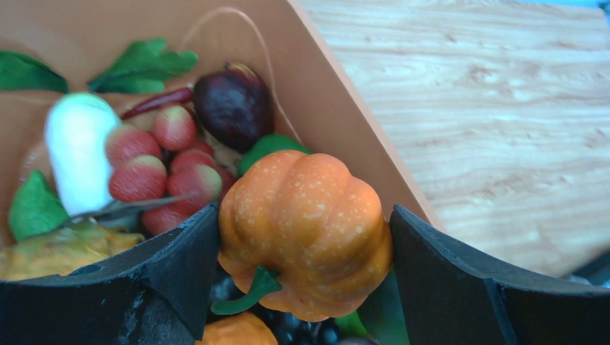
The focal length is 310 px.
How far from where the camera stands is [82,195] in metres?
0.23

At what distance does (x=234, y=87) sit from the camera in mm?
277

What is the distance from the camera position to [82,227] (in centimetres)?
18.1

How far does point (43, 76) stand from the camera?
0.751 ft

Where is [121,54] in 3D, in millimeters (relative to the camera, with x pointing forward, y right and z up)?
(253, -156, 100)

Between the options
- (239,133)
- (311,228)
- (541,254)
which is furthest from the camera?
(541,254)

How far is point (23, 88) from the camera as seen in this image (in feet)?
0.74

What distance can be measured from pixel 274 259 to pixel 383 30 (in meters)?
0.44

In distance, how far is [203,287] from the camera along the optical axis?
0.384 feet

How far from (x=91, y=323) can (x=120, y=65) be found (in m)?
0.27

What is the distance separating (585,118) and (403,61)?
1.133 feet

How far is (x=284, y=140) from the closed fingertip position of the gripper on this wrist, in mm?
142

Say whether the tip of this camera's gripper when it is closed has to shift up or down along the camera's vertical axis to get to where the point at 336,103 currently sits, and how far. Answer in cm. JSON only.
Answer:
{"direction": "up", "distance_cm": 7.1}

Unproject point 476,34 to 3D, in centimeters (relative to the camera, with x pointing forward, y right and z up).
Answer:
(51.2, 27.6, 23.5)

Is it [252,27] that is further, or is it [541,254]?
[541,254]

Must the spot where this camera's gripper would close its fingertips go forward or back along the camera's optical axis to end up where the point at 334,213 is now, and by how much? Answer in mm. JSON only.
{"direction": "back", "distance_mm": 32}

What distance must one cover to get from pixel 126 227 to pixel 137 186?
47 millimetres

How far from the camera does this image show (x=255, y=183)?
127 mm

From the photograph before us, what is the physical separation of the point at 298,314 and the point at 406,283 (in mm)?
50

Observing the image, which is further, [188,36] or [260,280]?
[188,36]

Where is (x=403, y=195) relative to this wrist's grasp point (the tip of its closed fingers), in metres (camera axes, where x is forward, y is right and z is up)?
(0.066, 0.065, 0.003)

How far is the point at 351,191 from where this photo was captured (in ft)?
0.41

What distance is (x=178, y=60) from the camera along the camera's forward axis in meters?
0.28

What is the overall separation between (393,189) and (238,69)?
0.18 m

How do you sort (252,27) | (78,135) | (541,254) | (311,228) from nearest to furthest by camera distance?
(311,228)
(78,135)
(252,27)
(541,254)

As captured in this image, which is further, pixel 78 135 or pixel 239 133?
pixel 239 133

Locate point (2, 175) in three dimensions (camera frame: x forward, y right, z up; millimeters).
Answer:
(245, -245, 0)
